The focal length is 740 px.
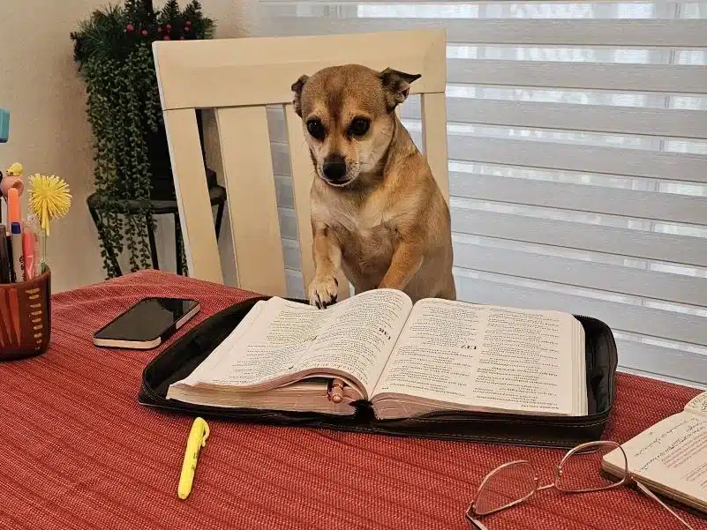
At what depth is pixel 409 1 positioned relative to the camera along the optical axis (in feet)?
6.11

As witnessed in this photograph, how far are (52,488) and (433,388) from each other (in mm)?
394

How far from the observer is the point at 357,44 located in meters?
1.49

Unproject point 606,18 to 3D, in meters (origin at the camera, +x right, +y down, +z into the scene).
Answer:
(0.55, -0.54, 1.61)

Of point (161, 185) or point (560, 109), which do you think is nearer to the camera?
point (560, 109)

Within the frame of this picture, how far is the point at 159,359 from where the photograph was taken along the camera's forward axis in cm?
92

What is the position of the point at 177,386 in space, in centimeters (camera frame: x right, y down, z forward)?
(-20, 14, 84)

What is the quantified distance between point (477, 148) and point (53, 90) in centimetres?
119

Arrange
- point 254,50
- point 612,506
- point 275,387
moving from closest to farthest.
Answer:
point 612,506 → point 275,387 → point 254,50

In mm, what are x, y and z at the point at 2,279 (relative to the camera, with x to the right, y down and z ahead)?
(-461, 19, 971)

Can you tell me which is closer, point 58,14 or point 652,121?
point 652,121

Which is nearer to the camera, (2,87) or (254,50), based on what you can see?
(254,50)

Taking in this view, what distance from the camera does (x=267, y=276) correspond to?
5.09 feet

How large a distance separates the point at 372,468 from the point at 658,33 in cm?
124

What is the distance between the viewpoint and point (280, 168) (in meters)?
2.25

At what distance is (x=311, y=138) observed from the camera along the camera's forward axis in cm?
128

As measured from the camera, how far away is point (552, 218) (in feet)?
5.97

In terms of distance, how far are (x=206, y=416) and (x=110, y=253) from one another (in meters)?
1.40

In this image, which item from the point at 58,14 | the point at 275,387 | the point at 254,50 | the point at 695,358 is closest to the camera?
the point at 275,387

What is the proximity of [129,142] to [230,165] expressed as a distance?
66cm

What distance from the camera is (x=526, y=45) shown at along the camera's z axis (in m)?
1.71

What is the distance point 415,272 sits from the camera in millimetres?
1295

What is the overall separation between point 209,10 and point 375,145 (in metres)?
1.19
